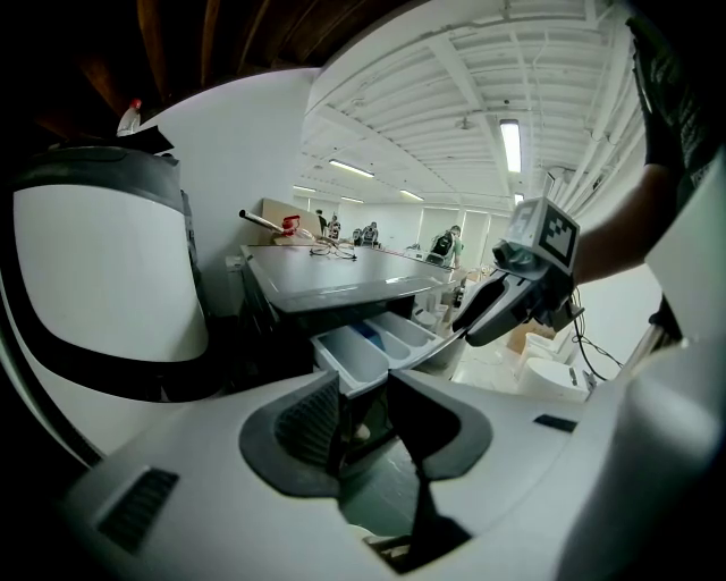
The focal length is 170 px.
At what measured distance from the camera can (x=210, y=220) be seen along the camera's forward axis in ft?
3.200

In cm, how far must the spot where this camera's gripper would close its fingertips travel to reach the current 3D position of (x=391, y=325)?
13.7

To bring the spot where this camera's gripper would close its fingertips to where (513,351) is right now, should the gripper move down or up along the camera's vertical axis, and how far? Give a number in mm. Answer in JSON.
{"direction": "down", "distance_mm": 879}

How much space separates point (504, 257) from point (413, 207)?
600.0cm

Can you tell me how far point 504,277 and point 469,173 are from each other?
434.6cm

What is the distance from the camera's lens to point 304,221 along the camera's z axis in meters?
1.453

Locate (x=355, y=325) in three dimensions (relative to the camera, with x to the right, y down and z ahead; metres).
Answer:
(-0.011, 0.047, 0.222)

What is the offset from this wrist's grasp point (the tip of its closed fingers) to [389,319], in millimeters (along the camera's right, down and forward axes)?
(31, -8, 143)

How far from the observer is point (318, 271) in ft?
1.035

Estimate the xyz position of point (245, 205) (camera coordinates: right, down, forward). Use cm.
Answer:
(-95.6, -67.6, 113.7)

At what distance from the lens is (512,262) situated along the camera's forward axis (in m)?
0.173

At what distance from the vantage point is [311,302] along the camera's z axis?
187 mm

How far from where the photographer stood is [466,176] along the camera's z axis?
3.161 metres

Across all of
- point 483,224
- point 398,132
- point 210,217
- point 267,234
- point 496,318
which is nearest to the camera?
point 496,318

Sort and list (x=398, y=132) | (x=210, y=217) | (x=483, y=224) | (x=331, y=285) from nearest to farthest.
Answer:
1. (x=331, y=285)
2. (x=210, y=217)
3. (x=398, y=132)
4. (x=483, y=224)

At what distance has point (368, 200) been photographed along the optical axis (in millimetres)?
5480

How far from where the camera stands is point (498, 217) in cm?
440.4

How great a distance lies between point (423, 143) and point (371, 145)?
985 millimetres

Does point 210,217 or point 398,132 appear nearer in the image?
point 210,217

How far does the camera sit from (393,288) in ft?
0.905

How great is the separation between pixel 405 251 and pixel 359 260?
18.060 ft

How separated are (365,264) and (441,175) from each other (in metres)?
4.517

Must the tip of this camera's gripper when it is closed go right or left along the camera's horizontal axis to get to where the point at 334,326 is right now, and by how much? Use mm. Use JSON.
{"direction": "left", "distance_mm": 44}

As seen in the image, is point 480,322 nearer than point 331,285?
Yes

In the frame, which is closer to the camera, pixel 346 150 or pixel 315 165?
pixel 346 150

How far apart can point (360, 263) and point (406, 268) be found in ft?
0.431

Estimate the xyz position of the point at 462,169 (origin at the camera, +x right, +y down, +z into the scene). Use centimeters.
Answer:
(211.8, -258.5, 293.0)
